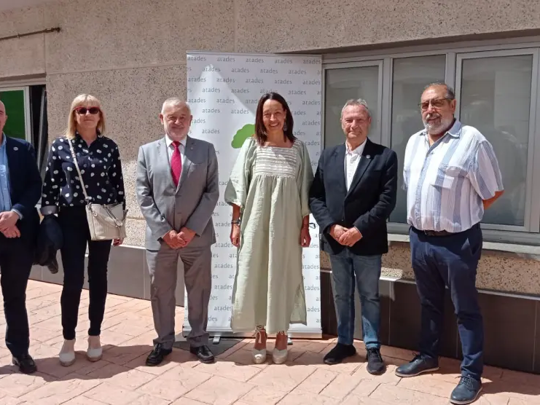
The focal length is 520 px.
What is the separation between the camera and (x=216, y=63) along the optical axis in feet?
13.9

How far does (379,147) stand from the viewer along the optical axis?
3.58 m

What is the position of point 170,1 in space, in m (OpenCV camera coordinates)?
(-0.93, -1.89, 4.92)

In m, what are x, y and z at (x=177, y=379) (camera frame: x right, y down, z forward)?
(-0.62, 1.18, 3.50)

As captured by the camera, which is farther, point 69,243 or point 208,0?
point 208,0

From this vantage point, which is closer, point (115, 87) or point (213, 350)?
point (213, 350)

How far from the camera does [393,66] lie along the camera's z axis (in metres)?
4.16

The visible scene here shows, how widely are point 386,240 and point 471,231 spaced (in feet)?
1.90

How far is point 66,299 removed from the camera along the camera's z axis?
12.3 ft

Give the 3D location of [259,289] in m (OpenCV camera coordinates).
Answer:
(-0.07, 0.62, 3.72)

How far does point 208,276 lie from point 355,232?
1.14 m

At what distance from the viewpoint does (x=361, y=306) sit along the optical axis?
12.4ft

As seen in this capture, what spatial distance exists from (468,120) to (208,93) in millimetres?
2041

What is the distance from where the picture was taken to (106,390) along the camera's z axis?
132 inches

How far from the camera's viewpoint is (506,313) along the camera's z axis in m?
3.62

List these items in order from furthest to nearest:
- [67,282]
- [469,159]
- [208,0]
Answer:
1. [208,0]
2. [67,282]
3. [469,159]

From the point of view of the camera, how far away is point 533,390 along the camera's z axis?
330 cm

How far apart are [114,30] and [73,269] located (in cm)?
273

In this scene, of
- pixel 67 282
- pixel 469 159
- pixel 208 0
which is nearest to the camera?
pixel 469 159

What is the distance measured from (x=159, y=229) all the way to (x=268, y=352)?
4.07 ft

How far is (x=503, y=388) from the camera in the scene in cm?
332

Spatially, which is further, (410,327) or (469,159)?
(410,327)

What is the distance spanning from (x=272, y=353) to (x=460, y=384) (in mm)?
1306
